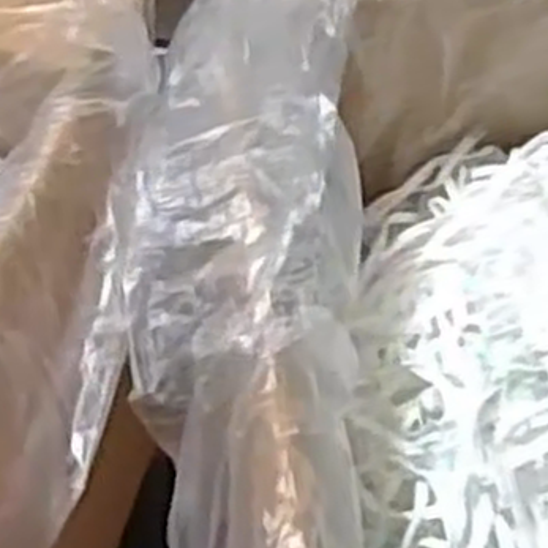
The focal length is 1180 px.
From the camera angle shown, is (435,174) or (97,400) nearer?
(97,400)

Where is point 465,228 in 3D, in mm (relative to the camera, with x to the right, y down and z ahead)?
(115, -28, 722)

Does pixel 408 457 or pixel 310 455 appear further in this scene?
pixel 408 457

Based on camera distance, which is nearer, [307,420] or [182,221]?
[307,420]

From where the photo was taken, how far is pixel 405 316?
69.6cm

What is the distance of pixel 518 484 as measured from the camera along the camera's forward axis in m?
0.612

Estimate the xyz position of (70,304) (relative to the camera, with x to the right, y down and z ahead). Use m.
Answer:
(-0.105, 0.015, 0.610)

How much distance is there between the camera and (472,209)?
2.384 feet

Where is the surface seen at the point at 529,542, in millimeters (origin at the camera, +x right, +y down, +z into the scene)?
(127, 132, 615)

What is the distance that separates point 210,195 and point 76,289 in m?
0.089

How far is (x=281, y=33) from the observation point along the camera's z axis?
0.618 meters

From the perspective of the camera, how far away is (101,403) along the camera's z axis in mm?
591

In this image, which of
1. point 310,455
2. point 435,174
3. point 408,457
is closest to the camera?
point 310,455

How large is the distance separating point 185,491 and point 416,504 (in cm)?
13.0

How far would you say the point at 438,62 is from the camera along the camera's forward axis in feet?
2.296

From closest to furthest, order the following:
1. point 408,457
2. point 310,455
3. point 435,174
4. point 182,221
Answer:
point 310,455 → point 182,221 → point 408,457 → point 435,174

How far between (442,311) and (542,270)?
0.084 m

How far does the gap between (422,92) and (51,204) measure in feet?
0.812

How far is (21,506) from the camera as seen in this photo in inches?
22.05

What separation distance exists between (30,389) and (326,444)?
0.472 ft

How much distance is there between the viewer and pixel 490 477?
615 millimetres

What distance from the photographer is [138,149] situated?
618 millimetres

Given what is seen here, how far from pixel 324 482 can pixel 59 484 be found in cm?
13.7
